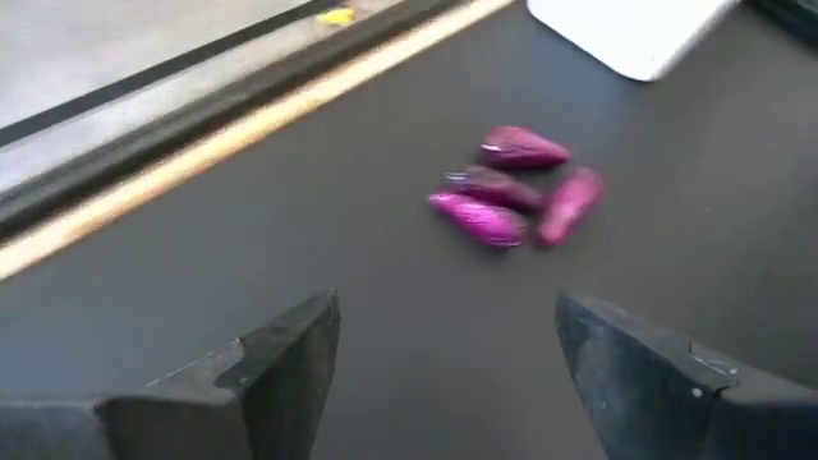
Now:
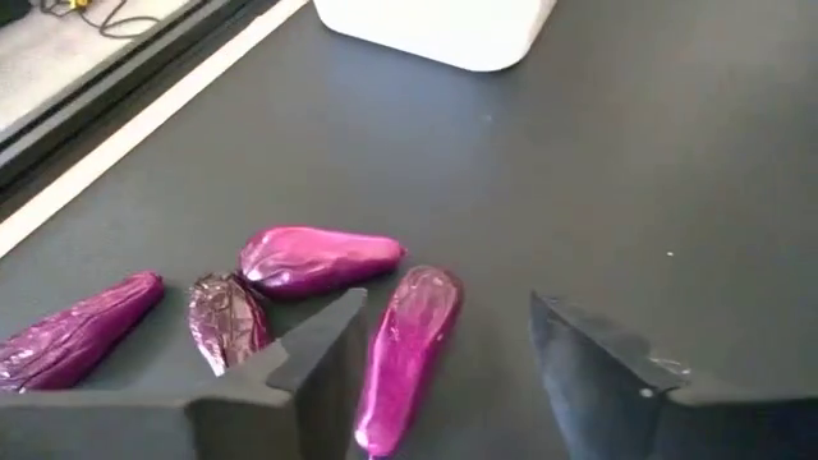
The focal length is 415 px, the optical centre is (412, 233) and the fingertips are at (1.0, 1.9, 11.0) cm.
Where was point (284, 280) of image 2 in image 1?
[515, 154]
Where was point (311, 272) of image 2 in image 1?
[530, 153]
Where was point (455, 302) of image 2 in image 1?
[599, 190]
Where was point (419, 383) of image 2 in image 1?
[570, 224]
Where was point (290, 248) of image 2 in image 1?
[520, 138]
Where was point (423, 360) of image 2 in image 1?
[576, 212]
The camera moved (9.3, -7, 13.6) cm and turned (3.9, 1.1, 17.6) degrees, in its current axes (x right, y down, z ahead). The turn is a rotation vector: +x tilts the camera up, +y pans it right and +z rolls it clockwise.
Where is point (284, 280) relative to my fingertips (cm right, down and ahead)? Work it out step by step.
Same point in image 1: (515, 154)
Lens distortion: small
Without the rotation = (515, 154) rotated by (-3.9, -1.1, -17.6) degrees = (482, 157)
Parallax in x = 482 - 284 = 198 px
Pixels from centre = 482 - 412 = 70 px
Depth = (focal length * move right - pixels from centre * move ahead) / parallax = (415 * 9.3 - 70 * 13.6) / 198 = (3859.5 - 952) / 198 = 2907.5 / 198 = 14.7 cm
Right of the camera = (x - centre x) * depth / focal length = (284 - 412) * 14.7 / 415 = -4.5 cm
Down from the camera = (y - centre y) * depth / focal length = (280 - 233) * 14.7 / 415 = 1.7 cm
From the fingertips = (right, down, depth) - fingertips = (-4.5, 1.7, 14.7) - (1.0, 1.9, 11.0) = (-5.5, -0.2, 3.7) cm
Between the fingers? no
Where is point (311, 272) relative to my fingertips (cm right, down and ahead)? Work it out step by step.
Same point in image 1: (530, 153)
Lens distortion: small
Without the rotation = (530, 153) rotated by (-3.9, -1.1, -17.6) degrees = (495, 152)
Parallax in x = 495 - 311 = 184 px
Pixels from centre = 495 - 412 = 83 px
Depth = (focal length * move right - pixels from centre * move ahead) / parallax = (415 * 9.3 - 83 * 13.6) / 184 = (3859.5 - 1128.8) / 184 = 2730.7 / 184 = 14.8 cm
Right of the camera = (x - centre x) * depth / focal length = (311 - 412) * 14.8 / 415 = -3.6 cm
Down from the camera = (y - centre y) * depth / focal length = (272 - 233) * 14.8 / 415 = 1.4 cm
From the fingertips = (right, down, depth) - fingertips = (-3.6, 1.4, 14.8) - (1.0, 1.9, 11.0) = (-4.6, -0.5, 3.8) cm
Between the fingers? no
